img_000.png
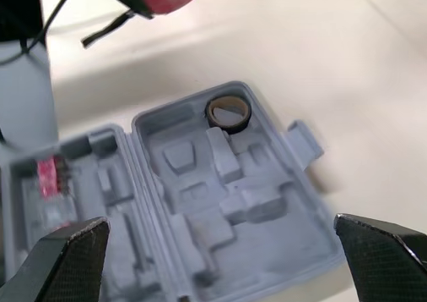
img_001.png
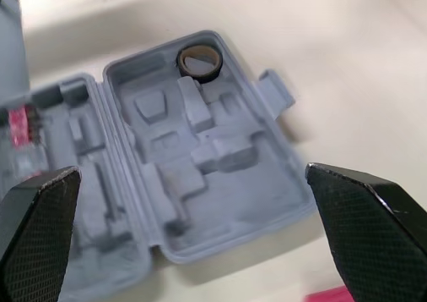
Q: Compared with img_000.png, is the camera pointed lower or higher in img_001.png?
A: lower
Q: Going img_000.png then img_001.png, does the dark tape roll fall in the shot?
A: no
